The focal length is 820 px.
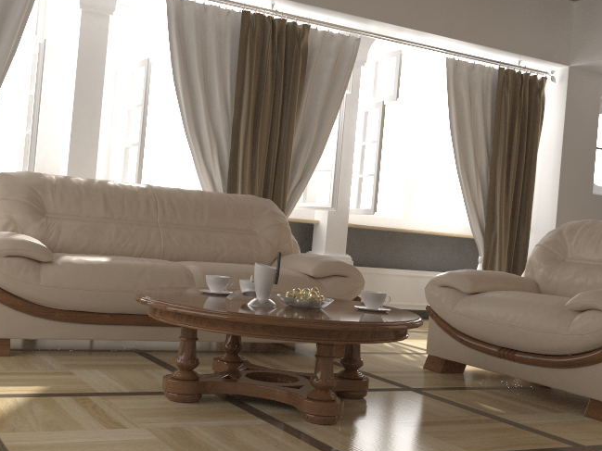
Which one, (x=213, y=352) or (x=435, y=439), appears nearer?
(x=435, y=439)

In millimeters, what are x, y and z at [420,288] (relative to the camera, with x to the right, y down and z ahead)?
(1065, 563, 7423)

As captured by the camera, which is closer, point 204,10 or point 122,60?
point 204,10

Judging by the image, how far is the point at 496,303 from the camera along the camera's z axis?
411 cm

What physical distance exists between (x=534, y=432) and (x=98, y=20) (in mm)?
3984

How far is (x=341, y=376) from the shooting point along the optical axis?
11.5 ft

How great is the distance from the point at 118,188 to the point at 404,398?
207 cm

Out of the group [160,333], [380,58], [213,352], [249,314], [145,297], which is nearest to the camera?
[249,314]

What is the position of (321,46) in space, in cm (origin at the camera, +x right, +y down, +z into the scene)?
(15, -133, 612)

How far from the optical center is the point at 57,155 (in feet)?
19.2

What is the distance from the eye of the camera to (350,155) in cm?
669

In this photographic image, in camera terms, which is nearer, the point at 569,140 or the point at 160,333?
the point at 160,333

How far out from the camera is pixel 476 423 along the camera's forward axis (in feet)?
10.7

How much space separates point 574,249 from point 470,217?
2411 millimetres

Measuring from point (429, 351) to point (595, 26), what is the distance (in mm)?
3758

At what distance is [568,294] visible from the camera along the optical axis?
14.4 ft

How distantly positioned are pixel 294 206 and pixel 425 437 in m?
3.28

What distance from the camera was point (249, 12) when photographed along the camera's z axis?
572cm

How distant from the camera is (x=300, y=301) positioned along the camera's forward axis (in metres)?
3.16

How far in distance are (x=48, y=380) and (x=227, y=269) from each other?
127cm

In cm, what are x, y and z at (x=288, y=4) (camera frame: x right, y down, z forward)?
(-9, -158, 585)

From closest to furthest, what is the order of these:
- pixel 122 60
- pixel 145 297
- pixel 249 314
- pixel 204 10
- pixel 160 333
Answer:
pixel 249 314 → pixel 145 297 → pixel 160 333 → pixel 204 10 → pixel 122 60

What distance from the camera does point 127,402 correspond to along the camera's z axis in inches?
119
